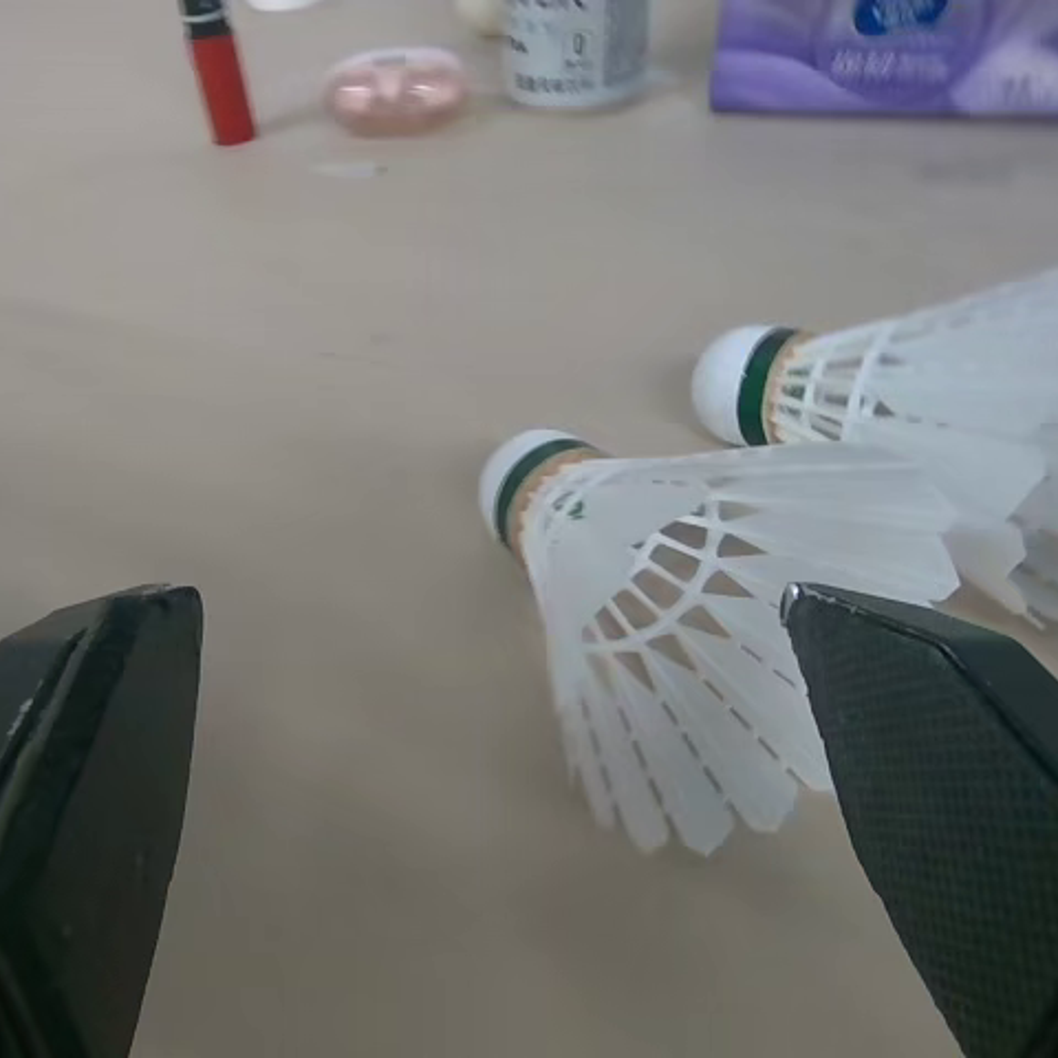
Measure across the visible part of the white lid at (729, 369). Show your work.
True size ≈ 2.5 cm
Edges: (712, 432), (740, 330)
Apparent size = √((740 - 712)² + (432 - 330)²) = 106 px
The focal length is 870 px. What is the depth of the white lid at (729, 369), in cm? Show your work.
Distance from the camera = focal length · true size / apparent size = 870 · 2.5 / 106 = 20.5 cm
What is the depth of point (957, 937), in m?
0.07
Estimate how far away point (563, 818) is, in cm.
14.2
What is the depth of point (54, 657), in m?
0.07
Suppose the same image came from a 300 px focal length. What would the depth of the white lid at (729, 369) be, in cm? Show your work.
Distance from the camera = focal length · true size / apparent size = 300 · 2.5 / 106 = 7.1 cm
